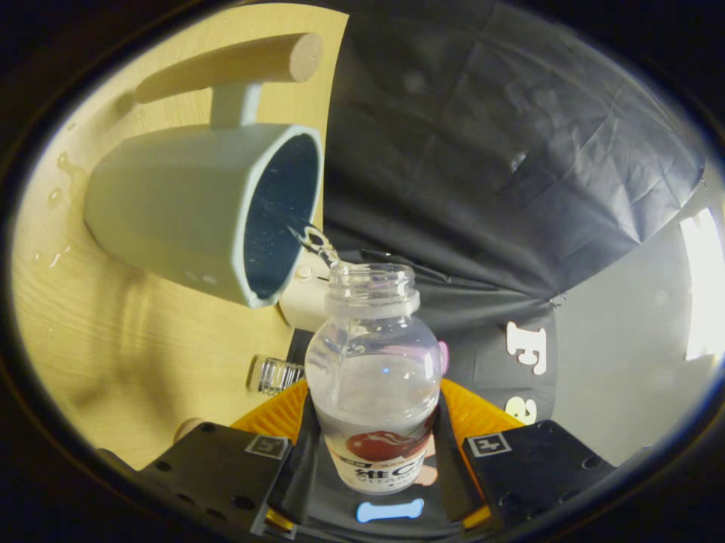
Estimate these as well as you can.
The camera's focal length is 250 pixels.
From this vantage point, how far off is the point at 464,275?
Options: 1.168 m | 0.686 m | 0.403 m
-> 1.168 m
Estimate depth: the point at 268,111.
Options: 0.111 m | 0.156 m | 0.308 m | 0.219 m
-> 0.219 m
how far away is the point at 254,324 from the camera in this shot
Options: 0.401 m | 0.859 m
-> 0.401 m
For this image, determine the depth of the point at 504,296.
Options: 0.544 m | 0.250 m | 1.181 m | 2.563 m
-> 1.181 m
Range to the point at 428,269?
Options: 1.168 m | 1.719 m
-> 1.168 m
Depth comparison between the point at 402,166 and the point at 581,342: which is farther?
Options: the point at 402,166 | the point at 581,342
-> the point at 581,342
